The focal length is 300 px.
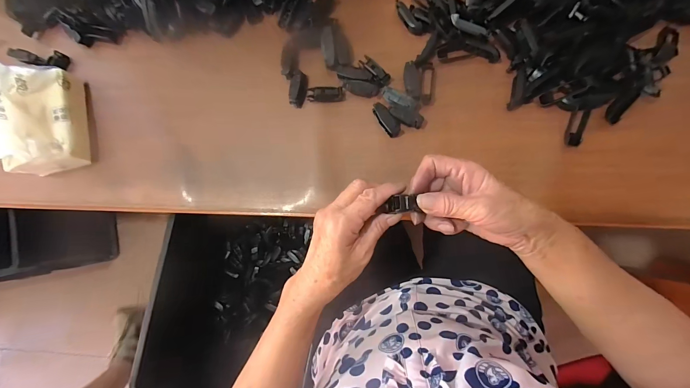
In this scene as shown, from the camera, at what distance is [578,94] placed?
35.7 cm

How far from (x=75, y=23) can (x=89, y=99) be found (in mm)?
117

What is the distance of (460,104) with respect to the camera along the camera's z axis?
0.399 m

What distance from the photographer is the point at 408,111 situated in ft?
1.257

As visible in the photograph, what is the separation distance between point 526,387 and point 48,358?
156.5 centimetres

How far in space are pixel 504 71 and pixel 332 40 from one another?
0.767 feet

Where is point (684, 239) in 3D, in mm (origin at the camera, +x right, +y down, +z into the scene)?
(935, 125, 814)

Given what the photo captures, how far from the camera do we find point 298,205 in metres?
0.401

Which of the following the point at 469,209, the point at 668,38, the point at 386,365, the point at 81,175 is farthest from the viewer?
the point at 81,175

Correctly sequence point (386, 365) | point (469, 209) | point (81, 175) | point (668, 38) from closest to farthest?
point (469, 209)
point (386, 365)
point (668, 38)
point (81, 175)

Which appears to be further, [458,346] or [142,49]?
[142,49]

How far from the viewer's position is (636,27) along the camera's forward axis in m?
0.361

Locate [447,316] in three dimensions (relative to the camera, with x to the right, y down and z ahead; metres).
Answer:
(0.131, 0.156, 0.377)

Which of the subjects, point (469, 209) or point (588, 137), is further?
point (588, 137)

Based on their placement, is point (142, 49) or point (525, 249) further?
point (142, 49)

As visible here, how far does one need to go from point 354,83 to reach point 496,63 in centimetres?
19.1

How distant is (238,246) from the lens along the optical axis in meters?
0.967

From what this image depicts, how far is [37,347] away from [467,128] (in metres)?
1.584

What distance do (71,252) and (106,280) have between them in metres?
0.219

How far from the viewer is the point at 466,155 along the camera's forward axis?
1.315 ft

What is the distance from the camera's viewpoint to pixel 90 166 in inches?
17.27

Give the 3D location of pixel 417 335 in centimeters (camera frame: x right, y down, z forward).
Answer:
(8.1, 15.7, 32.7)

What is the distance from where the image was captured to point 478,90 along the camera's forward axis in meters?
0.398
